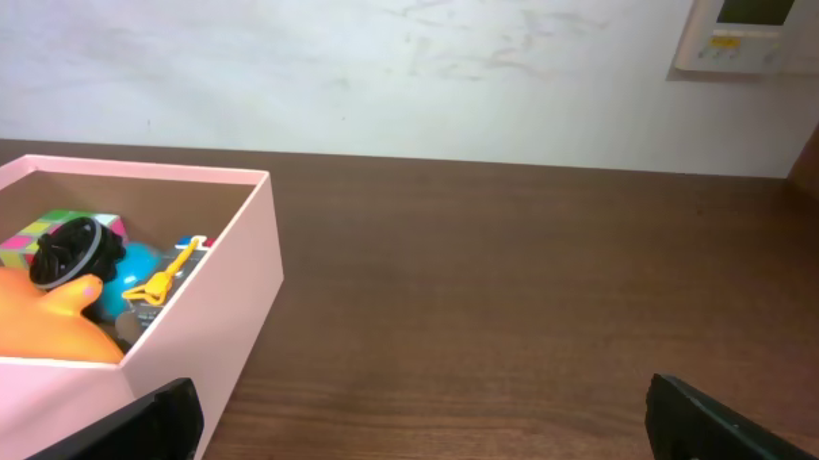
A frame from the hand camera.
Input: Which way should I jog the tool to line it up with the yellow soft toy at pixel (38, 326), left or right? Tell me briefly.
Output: left
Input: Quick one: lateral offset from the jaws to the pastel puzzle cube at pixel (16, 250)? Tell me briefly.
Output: From here, 0.275 m to the left.
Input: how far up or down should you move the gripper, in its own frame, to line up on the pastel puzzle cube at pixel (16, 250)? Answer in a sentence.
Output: The gripper should go 0.060 m down.
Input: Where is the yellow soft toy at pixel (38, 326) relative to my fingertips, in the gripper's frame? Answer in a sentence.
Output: Shift 0.205 m to the left, 0.070 m down and 0.124 m forward.
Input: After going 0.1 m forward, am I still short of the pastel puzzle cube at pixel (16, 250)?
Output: yes
